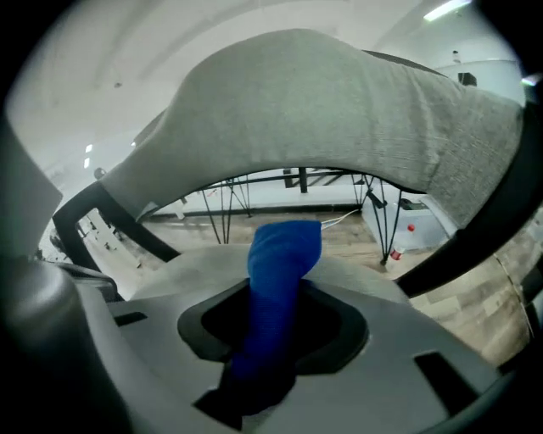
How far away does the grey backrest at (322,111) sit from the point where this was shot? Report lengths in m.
0.132 m
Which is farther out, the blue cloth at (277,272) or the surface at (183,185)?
the surface at (183,185)
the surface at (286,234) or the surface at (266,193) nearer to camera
the surface at (286,234)
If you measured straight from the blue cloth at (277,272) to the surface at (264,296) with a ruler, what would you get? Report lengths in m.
0.019 m
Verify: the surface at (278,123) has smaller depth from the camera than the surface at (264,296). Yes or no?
no
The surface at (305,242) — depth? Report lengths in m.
0.106 m
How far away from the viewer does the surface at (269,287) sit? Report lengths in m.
0.081 m
